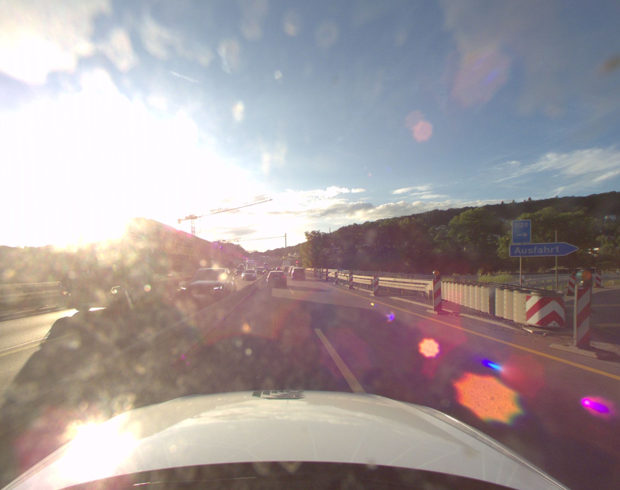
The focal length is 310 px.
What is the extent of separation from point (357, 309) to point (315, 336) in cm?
508

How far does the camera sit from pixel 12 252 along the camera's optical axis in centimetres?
2258

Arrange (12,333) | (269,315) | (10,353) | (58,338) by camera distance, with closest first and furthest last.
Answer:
1. (10,353)
2. (58,338)
3. (12,333)
4. (269,315)

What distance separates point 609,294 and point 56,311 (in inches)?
1207

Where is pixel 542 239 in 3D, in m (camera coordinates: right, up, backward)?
(8.94, 0.15, -13.48)

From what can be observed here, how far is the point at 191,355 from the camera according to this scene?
5.39m

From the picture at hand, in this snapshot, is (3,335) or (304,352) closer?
(304,352)

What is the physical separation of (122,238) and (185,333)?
10056 mm

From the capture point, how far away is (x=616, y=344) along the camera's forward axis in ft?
22.8

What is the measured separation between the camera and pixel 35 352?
534cm

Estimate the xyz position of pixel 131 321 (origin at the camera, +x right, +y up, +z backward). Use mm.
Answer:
(-5663, -2359, -9145)

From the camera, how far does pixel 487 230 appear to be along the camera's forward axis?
13.9m

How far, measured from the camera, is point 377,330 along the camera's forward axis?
800 cm

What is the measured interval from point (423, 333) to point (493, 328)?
2.03 meters

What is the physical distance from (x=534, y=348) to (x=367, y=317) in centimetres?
445

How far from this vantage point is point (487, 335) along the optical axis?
7617mm

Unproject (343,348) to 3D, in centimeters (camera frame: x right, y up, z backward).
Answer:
(62, -201, -612)

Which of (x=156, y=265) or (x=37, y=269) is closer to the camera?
(x=156, y=265)

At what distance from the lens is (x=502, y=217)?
13.7 metres

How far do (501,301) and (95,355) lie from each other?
407 inches

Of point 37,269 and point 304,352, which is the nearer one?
point 304,352

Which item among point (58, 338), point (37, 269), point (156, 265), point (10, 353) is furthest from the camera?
point (37, 269)

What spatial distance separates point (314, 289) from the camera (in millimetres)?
23323
